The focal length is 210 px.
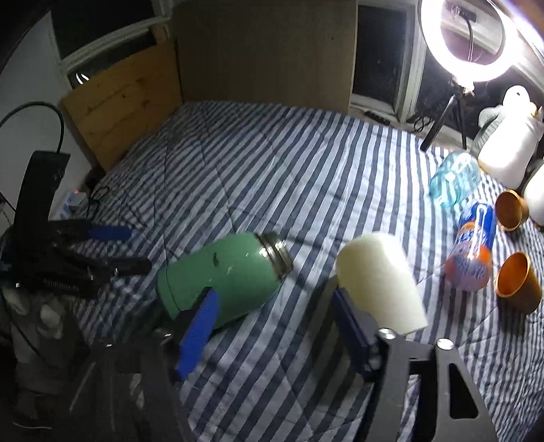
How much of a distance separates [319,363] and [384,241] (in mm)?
130

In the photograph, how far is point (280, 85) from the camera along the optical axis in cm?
45.5

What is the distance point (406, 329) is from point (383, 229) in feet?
0.510

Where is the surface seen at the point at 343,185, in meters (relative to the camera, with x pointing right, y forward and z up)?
(0.106, 0.302, 0.054)

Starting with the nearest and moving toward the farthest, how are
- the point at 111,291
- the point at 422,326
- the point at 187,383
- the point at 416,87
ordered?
the point at 422,326, the point at 187,383, the point at 111,291, the point at 416,87

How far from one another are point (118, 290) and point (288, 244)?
24.7 cm

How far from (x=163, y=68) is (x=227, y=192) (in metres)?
0.569

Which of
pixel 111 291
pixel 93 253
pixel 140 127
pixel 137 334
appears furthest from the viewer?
pixel 140 127

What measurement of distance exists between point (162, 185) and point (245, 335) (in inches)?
11.74

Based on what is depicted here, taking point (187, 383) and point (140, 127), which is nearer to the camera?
point (187, 383)

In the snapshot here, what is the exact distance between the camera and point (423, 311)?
0.424 ft

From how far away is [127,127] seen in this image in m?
0.481

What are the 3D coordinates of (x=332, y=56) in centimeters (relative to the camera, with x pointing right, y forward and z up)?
(13.0, 35.3, 36.5)

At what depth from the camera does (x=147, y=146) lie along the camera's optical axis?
1.522 ft

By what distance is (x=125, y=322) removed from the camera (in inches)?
8.06

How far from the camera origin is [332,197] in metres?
0.289

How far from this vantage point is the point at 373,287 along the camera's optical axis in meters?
0.149

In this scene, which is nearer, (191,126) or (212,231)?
(212,231)

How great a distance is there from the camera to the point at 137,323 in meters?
0.203

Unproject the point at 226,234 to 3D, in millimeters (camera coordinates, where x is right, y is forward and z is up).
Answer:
(-58, 270, -18)

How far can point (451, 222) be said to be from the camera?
241 millimetres

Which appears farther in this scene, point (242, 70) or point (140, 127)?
point (140, 127)

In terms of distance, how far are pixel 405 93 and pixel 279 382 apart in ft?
2.033
